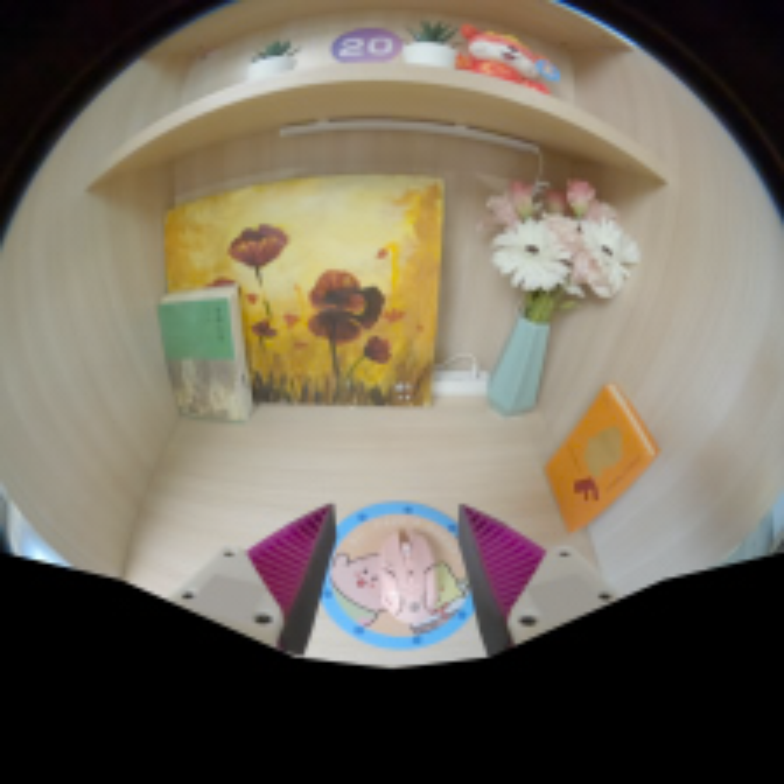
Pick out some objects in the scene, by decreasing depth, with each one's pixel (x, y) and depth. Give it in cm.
1. white power strip: [446, 383], 59.5 cm
2. light blue vase: [512, 390], 50.5 cm
3. poppy flower painting: [337, 278], 44.8 cm
4. green book: [201, 330], 43.8 cm
5. orange book: [610, 446], 32.0 cm
6. round blue coaster: [442, 631], 27.9 cm

